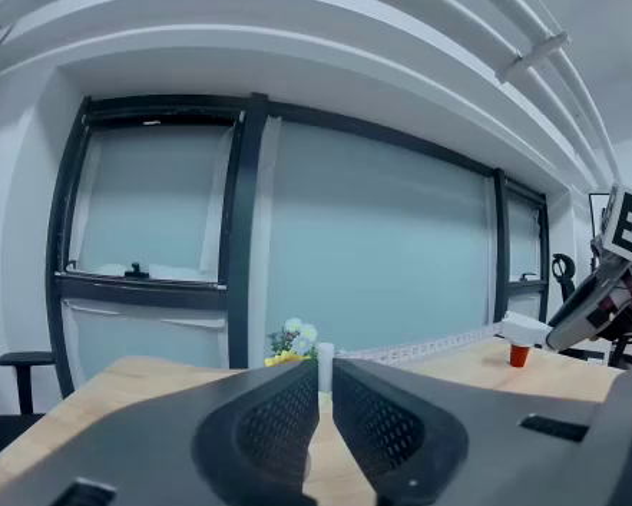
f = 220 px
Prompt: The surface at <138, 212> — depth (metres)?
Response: approximately 0.794 metres

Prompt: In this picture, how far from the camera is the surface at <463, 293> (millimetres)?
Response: approximately 1221 millimetres

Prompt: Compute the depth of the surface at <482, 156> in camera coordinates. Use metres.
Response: approximately 1.149 metres

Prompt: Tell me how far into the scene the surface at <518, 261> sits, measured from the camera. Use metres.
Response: approximately 1.384 metres

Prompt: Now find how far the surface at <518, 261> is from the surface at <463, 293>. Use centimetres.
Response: approximately 76.6 centimetres

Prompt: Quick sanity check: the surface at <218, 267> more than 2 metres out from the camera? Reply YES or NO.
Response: NO

